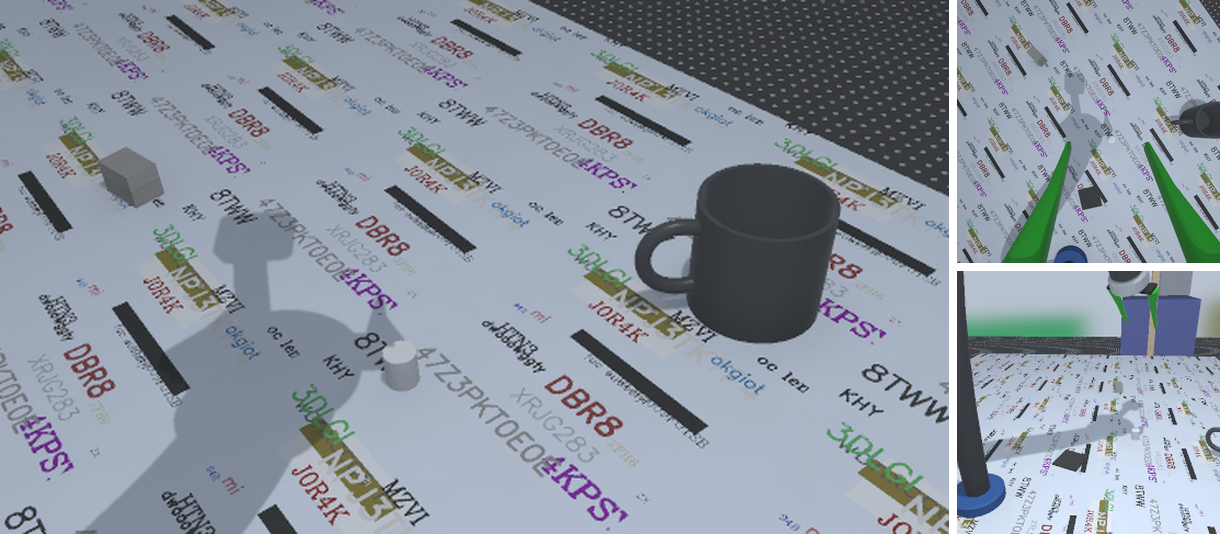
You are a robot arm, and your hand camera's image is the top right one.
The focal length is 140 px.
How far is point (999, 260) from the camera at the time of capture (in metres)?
0.43

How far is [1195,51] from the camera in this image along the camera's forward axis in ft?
1.16

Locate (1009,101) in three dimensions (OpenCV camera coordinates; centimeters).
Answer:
(-22.3, -8.6, 43.2)

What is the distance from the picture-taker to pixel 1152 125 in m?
0.37

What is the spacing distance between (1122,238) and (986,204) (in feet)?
1.30

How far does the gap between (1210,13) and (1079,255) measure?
1530 mm

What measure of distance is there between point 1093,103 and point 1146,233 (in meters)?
0.38

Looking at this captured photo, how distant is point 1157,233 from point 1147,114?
12.61 inches

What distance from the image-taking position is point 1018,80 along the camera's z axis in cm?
42.9

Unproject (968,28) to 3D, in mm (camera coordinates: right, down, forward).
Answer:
(-348, -302, 454)

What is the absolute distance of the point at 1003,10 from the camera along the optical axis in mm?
437

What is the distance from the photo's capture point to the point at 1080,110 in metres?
0.40

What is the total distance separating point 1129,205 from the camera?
37.7 cm

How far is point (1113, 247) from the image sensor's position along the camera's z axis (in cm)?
38.3

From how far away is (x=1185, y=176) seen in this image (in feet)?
1.16

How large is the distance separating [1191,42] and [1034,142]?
1.679 ft

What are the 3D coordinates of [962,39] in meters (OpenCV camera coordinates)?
(-0.364, -0.269, 0.456)
